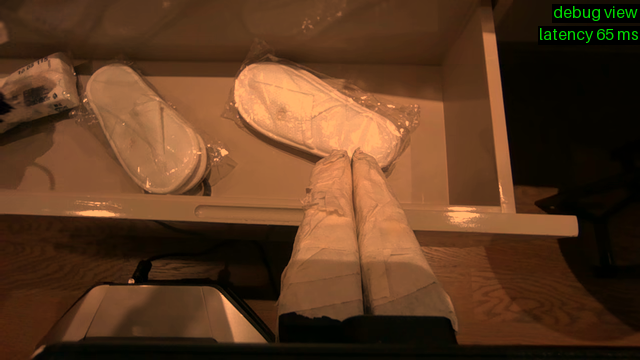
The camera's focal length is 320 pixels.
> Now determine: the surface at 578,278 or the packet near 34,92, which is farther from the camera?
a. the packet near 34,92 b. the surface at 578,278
b.
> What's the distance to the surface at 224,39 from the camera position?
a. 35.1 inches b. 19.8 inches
b.
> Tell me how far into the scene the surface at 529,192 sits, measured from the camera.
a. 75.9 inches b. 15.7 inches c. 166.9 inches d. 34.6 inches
d.
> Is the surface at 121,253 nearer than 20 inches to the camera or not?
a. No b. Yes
a.
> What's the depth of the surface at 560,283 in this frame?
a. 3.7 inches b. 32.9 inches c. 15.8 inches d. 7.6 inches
b.
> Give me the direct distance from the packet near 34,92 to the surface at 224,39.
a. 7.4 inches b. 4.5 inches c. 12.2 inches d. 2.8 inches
c.
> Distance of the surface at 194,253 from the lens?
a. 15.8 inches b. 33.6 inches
b.
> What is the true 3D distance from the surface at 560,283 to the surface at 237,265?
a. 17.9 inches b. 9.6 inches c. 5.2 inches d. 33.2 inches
d.
